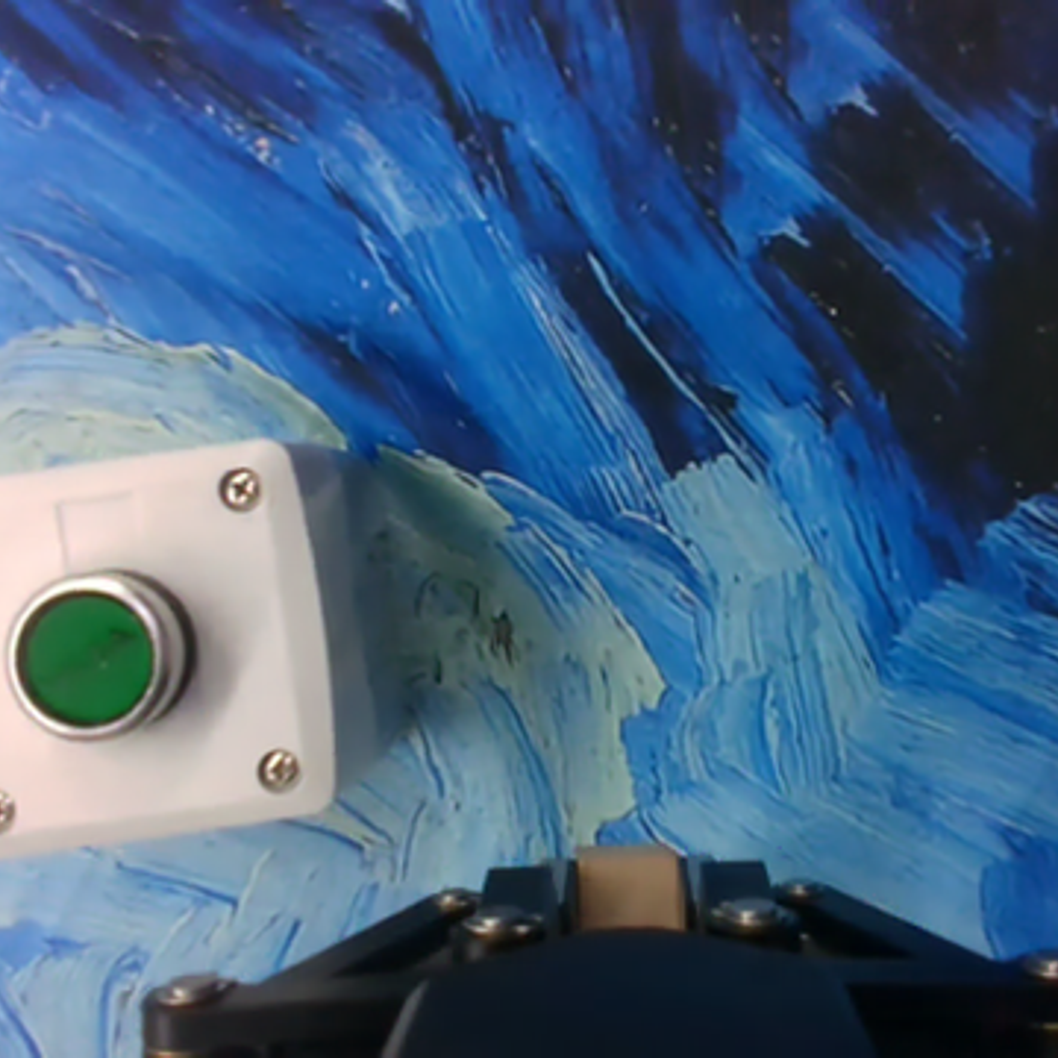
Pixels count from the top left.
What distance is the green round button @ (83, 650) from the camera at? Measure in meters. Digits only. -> 0.223
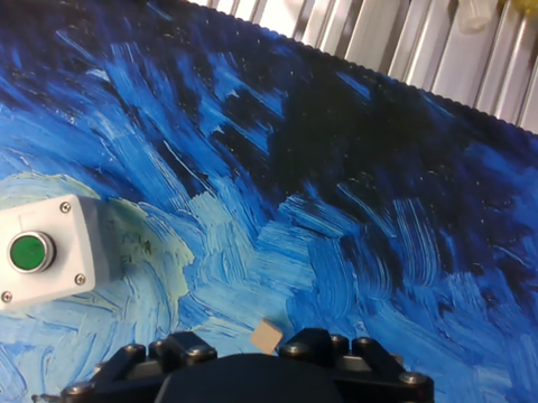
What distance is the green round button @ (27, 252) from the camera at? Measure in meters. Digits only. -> 0.333
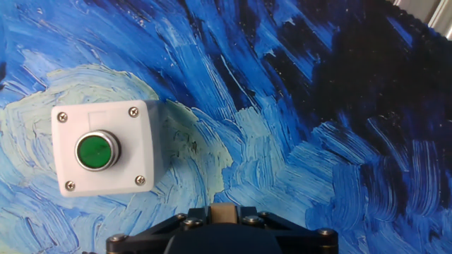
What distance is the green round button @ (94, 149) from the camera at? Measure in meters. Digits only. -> 0.218
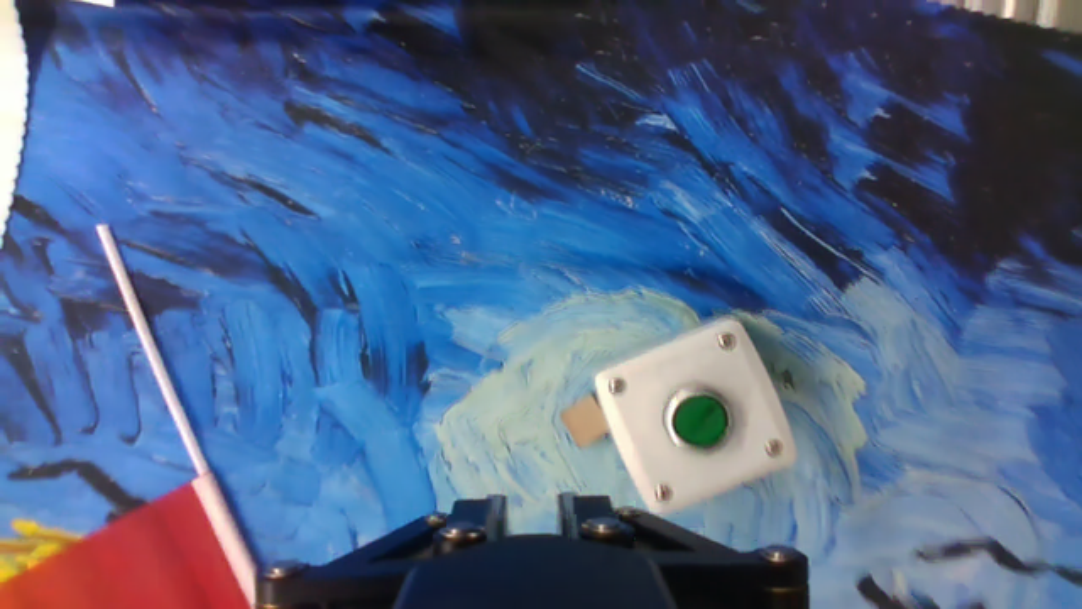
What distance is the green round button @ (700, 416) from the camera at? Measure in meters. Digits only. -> 0.314
